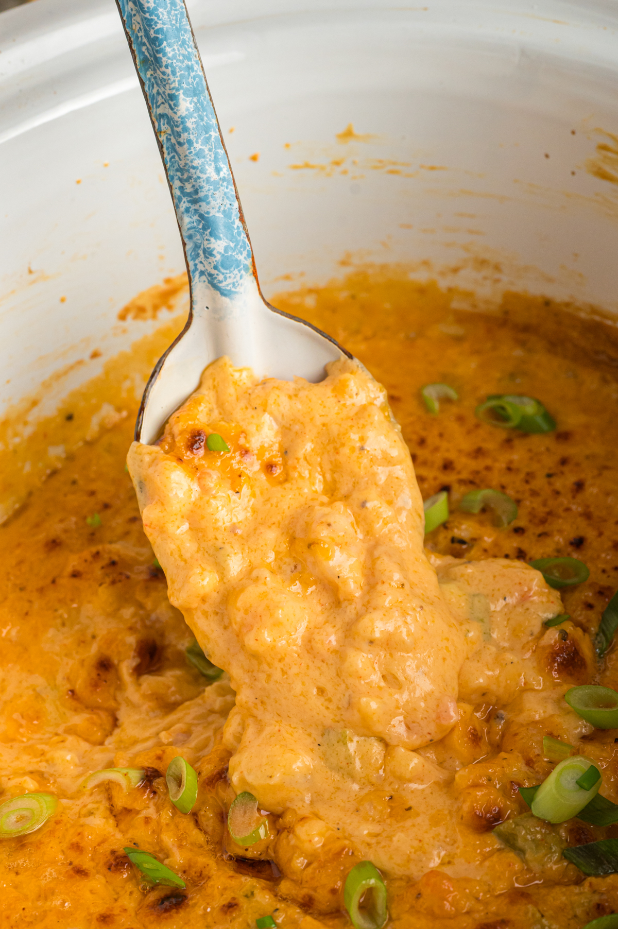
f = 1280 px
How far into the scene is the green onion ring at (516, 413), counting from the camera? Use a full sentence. From where the picture was taken, the green onion ring at (516, 413) is about 12 inches away.
